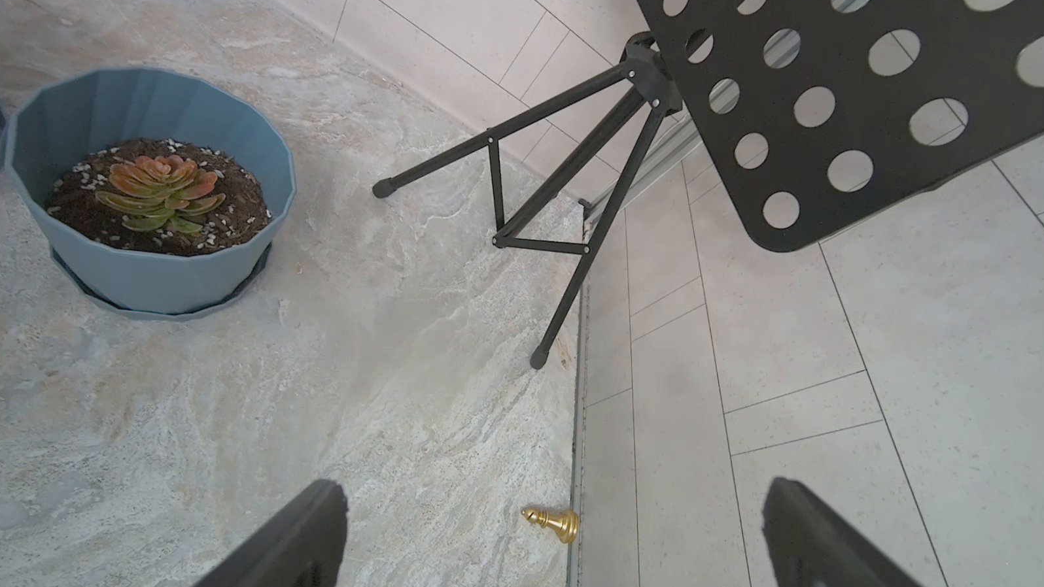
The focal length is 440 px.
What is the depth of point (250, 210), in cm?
35.4
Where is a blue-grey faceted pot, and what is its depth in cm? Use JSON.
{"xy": [106, 106], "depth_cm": 29.6}
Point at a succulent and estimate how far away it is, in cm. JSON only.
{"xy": [167, 188], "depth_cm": 30.3}
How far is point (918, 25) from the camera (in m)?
0.23
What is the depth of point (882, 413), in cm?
32.7
